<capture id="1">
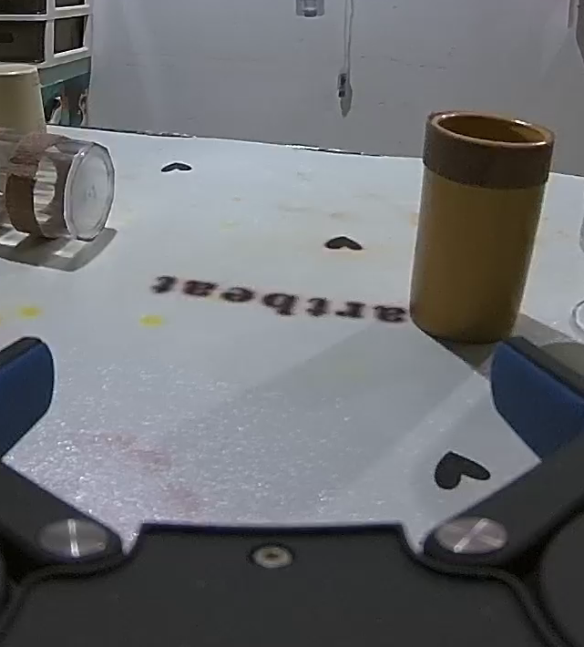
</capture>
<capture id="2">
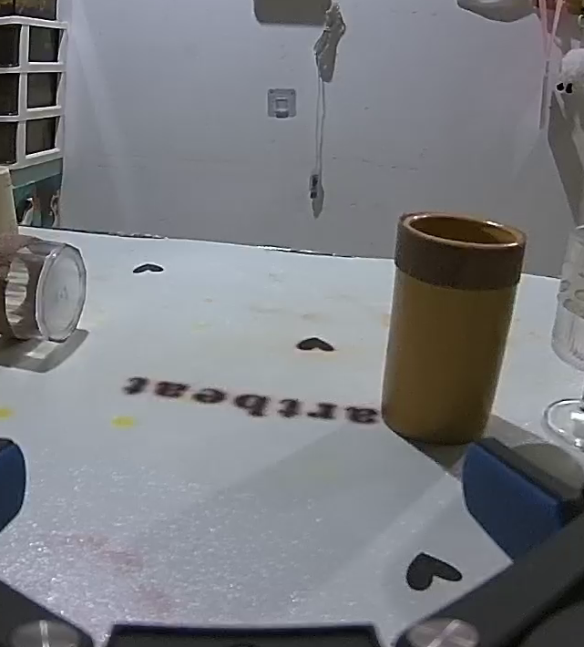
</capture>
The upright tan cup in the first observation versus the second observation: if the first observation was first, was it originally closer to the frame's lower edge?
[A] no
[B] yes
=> A
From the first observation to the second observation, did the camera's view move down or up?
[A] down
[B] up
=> B
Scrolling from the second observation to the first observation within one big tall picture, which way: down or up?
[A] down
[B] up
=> A
